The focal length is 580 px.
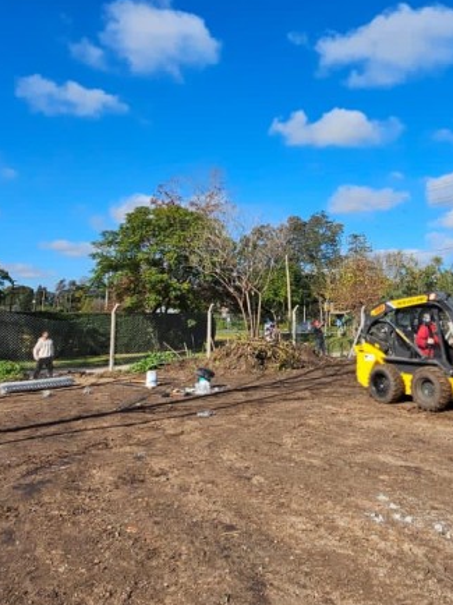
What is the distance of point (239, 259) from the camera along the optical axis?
2179 centimetres

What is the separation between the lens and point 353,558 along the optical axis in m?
4.18

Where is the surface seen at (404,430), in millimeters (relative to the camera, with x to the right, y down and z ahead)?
(2561, 1767, 8458)

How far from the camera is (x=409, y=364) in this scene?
34.0 feet

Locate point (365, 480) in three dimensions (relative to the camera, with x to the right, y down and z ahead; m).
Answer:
(1.39, 1.71, 5.96)

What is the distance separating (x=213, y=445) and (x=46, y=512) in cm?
284

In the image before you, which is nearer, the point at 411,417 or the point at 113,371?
the point at 411,417

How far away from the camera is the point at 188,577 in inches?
157

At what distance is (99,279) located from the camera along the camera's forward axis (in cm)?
2755

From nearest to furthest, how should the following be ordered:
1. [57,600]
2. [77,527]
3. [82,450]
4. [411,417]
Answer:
[57,600], [77,527], [82,450], [411,417]

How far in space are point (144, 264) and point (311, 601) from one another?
2279cm

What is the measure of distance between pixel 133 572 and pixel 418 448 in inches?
171

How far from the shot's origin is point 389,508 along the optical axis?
5098 millimetres

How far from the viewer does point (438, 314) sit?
985 cm

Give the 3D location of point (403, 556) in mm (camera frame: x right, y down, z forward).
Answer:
(1217, 1693, 4157)

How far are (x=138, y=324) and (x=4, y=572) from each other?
52.9 ft

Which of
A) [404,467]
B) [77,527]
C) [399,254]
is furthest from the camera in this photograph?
[399,254]

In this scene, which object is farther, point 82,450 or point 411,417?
point 411,417

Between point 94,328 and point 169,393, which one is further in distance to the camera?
point 94,328

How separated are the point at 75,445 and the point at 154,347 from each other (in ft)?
42.0

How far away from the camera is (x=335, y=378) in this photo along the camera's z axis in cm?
1542

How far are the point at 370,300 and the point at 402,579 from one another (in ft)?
87.5

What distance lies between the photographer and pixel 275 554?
4.32 m
